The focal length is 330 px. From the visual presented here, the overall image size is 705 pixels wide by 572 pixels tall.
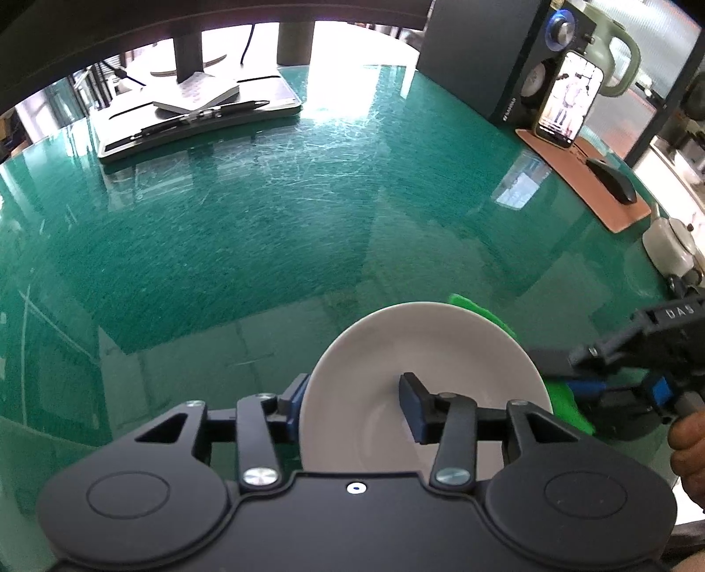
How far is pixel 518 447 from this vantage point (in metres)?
0.068

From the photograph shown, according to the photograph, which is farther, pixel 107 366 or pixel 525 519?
pixel 107 366

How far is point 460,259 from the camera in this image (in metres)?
0.238

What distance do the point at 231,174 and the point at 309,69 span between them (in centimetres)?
27.5

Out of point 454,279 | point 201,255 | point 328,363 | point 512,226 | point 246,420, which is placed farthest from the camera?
point 512,226

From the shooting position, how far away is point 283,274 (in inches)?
8.00

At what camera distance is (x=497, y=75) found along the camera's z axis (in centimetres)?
33.7

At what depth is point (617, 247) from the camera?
0.311 meters

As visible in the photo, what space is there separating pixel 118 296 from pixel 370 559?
21.1 centimetres

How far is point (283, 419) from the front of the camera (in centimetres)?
9.8

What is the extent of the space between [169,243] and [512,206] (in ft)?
0.996

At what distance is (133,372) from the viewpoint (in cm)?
15.3

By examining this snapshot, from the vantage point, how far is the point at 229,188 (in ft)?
0.765

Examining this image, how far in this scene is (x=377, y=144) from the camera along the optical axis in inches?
11.67

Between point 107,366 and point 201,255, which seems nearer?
point 107,366

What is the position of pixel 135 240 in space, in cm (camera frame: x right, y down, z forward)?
(-16.2, -4.7, 19.5)

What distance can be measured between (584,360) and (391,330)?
96 mm

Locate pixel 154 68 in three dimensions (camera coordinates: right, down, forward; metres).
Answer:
(-0.423, -0.494, 0.448)

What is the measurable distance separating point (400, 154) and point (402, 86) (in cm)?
20.2

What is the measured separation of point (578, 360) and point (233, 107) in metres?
0.348

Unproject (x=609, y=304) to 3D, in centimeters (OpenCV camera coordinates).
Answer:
(24.8, -0.1, 25.4)

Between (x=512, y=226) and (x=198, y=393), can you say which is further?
(x=512, y=226)

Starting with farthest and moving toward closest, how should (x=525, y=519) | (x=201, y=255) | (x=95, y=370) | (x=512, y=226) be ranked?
(x=512, y=226) > (x=201, y=255) > (x=95, y=370) > (x=525, y=519)
